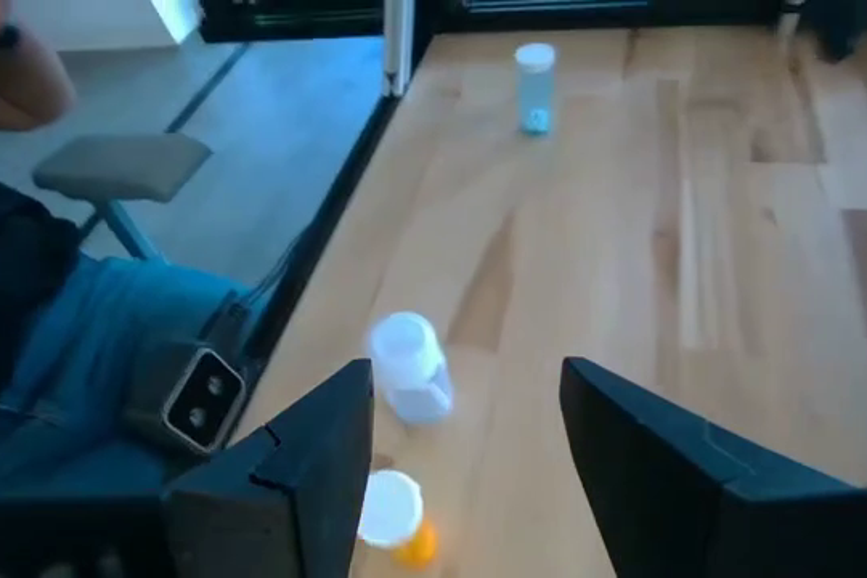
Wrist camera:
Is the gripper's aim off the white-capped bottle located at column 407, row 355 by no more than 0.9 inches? No.
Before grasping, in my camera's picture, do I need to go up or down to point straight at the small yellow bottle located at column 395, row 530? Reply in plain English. I'd say down.
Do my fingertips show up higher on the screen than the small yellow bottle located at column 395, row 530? Yes.
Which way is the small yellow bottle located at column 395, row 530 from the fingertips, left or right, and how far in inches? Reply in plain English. Around 0.9 inches left.
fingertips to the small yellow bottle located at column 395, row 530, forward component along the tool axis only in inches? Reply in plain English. It's 1.9 inches.
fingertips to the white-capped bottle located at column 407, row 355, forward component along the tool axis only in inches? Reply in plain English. Looks like 4.4 inches.
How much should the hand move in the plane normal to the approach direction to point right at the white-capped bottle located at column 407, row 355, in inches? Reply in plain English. The gripper should go 0.8 inches left and 2.1 inches down.
